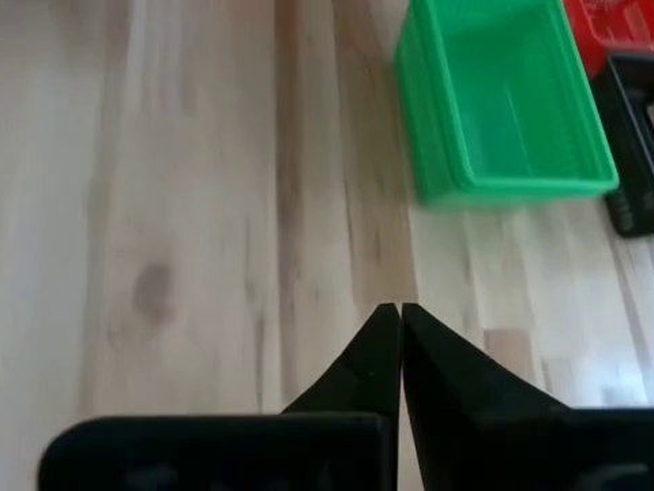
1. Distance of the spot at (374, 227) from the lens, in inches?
11.1 inches, roughly.
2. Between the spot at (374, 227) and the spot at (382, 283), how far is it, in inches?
Close to 1.4 inches.
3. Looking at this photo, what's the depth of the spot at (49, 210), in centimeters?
Roughly 23.2 centimeters from the viewpoint.
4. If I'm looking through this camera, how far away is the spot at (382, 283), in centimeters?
Estimated at 27.1 centimeters.
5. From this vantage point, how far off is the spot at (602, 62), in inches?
The depth is 12.9 inches.
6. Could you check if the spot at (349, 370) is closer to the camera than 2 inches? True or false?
False
